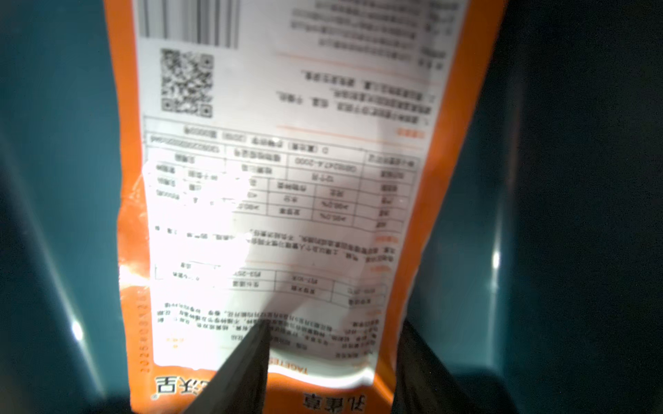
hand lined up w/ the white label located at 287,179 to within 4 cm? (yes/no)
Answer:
No.
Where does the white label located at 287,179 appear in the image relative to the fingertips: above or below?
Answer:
In the image, the white label located at 287,179 is above the fingertips.
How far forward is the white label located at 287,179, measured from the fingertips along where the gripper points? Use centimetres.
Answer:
Close to 0.5 cm.
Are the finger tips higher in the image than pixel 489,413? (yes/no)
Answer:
Yes.
